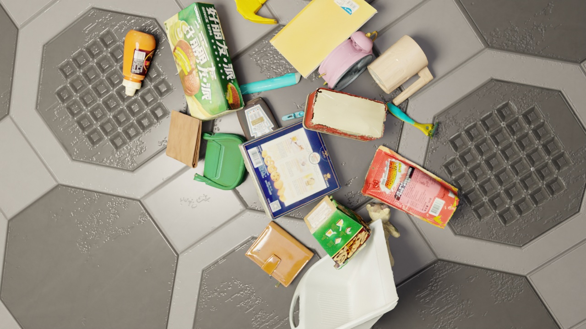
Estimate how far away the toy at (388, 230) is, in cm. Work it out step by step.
Opposite edges: (369, 203), (394, 264)
Physical size parallel to the image plane ≈ 15.5 cm
Apparent size = sqrt((394 - 369)^2 + (264 - 203)^2) = 66 px
Focal length ≈ 420 px
Distance = focal length * physical size / apparent size = 420 * 15.5 / 66 = 98.6 cm
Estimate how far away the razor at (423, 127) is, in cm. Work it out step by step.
Opposite edges: (386, 106), (436, 128)
Physical size parallel to the image plane ≈ 12.5 cm
Apparent size = sqrt((436 - 386)^2 + (128 - 106)^2) = 55 px
Distance = focal length * physical size / apparent size = 420 * 12.5 / 55 = 95.5 cm
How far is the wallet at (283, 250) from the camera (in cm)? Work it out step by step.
Opposite edges: (257, 237), (300, 270)
Physical size parallel to the image plane ≈ 13.2 cm
Apparent size = sqrt((300 - 257)^2 + (270 - 237)^2) = 54 px
Distance = focal length * physical size / apparent size = 420 * 13.2 / 54 = 102.7 cm
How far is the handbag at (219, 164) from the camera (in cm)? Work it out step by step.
Opposite edges: (221, 132), (221, 189)
Physical size parallel to the image plane ≈ 13.2 cm
Apparent size = 189 - 132 = 57 px
Distance = focal length * physical size / apparent size = 420 * 13.2 / 57 = 97.3 cm
